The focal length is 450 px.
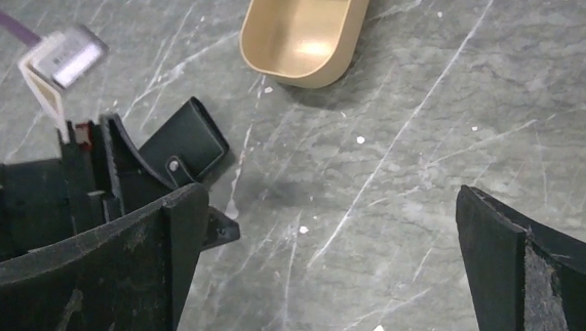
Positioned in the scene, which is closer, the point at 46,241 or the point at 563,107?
the point at 46,241

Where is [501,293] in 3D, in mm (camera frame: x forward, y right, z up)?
(101, 49, -30)

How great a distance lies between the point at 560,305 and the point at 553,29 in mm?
332

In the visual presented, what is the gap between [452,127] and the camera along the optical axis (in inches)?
14.00

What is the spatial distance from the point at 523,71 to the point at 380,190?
153 millimetres

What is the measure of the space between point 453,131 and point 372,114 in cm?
7.4

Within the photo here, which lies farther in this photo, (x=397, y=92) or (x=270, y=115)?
(x=270, y=115)

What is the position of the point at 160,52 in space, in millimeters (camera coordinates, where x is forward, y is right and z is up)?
(523, -149, 129)

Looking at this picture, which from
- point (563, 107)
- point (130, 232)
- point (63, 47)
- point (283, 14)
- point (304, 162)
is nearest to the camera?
point (130, 232)

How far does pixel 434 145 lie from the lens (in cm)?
36.1

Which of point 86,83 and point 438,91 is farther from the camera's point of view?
point 86,83

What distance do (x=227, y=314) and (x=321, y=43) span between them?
269 millimetres

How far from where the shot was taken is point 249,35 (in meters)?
0.420

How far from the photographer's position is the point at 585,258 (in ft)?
0.248

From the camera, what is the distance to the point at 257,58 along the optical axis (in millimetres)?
422

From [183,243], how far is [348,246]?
0.268m

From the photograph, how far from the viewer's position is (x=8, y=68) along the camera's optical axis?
2.133 feet

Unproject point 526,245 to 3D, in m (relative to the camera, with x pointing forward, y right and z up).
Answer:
(0.085, 0.047, -0.016)

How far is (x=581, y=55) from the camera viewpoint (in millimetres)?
316

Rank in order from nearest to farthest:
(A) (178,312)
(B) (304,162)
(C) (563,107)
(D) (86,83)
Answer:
(A) (178,312), (C) (563,107), (B) (304,162), (D) (86,83)

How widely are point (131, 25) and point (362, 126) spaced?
0.329m

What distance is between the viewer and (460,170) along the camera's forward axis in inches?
13.71

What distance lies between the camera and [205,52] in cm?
49.2
